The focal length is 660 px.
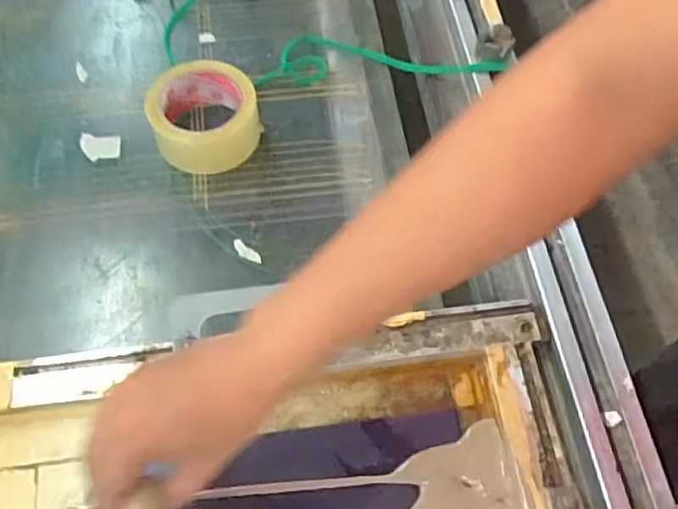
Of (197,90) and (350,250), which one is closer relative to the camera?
(350,250)

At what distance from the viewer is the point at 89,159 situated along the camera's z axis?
2.108ft

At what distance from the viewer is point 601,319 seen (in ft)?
1.746

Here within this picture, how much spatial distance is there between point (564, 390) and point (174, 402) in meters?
0.321

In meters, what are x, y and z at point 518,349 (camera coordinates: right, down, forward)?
(0.146, 0.077, 0.537)

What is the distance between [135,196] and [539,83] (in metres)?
0.428

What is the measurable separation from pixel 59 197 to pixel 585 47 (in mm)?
498

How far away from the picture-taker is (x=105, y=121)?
66.1cm

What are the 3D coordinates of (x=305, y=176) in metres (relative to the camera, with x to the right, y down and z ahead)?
(-0.032, -0.076, 0.639)

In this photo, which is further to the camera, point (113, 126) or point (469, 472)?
point (113, 126)

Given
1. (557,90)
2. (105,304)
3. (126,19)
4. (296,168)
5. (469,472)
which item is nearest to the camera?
(557,90)

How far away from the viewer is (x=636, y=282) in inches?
54.61

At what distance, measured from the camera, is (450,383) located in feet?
1.787

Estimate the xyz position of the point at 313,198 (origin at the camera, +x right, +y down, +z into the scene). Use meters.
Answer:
(-0.024, -0.053, 0.628)

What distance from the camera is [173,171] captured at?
25.00 inches

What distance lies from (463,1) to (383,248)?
1.570 ft

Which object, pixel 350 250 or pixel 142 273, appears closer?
pixel 350 250

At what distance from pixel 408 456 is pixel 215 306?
0.191 meters

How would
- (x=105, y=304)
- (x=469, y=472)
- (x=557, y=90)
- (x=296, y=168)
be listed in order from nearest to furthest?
(x=557, y=90) < (x=469, y=472) < (x=105, y=304) < (x=296, y=168)

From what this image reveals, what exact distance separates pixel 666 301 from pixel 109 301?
1.187 metres

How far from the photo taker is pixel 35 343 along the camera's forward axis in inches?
21.89

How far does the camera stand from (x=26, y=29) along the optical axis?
2.340ft

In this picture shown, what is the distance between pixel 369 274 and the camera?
1.170ft
